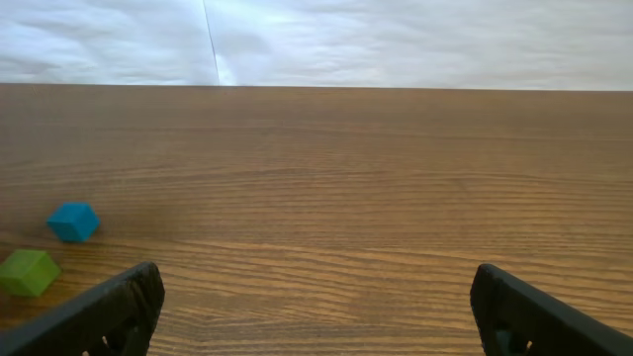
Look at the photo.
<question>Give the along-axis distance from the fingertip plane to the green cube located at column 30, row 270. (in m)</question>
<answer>0.111 meters.</answer>
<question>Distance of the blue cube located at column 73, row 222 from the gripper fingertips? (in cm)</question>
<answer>30.1 centimeters.</answer>
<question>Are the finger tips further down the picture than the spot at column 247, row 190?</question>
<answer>Yes.</answer>
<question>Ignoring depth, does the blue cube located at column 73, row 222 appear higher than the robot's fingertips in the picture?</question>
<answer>Yes.</answer>
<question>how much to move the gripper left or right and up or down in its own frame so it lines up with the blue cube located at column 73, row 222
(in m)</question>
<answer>Left 0.228 meters, down 0.101 meters.</answer>
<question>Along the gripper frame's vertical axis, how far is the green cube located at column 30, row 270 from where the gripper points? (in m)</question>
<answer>Down 0.107 meters.</answer>
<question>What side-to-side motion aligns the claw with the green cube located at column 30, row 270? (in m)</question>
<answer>Left 0.225 meters.</answer>
